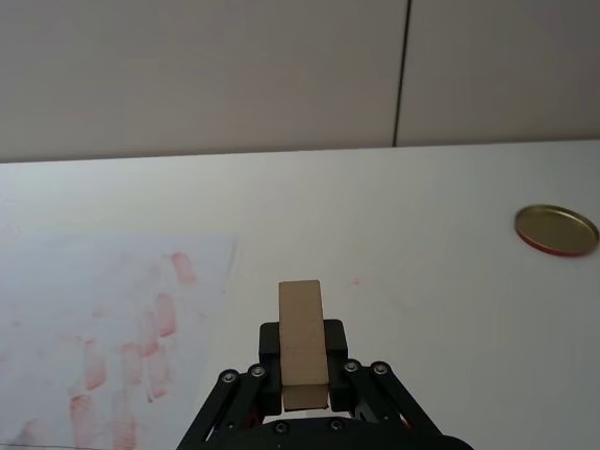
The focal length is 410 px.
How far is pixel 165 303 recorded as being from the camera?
318mm

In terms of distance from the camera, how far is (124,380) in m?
0.273

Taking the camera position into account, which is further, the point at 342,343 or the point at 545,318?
the point at 545,318

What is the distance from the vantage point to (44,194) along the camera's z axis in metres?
0.425

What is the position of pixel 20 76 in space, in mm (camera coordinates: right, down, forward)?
(-294, -156, 423)

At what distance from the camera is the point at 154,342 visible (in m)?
0.294

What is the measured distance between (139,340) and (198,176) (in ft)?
0.643

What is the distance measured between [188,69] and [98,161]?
0.157 m

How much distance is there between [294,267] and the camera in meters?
0.339

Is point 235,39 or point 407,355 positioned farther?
point 235,39

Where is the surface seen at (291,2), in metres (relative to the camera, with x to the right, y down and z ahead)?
(-0.008, -0.204, 0.375)

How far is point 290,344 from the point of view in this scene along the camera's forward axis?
0.514ft

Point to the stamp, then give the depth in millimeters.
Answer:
(302, 339), 158 millimeters

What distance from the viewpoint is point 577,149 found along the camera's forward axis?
1.429 feet

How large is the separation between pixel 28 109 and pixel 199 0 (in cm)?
23.5

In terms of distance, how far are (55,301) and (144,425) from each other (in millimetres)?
136

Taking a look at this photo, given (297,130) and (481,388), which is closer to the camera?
(481,388)

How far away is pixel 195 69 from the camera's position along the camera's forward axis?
41.7 cm
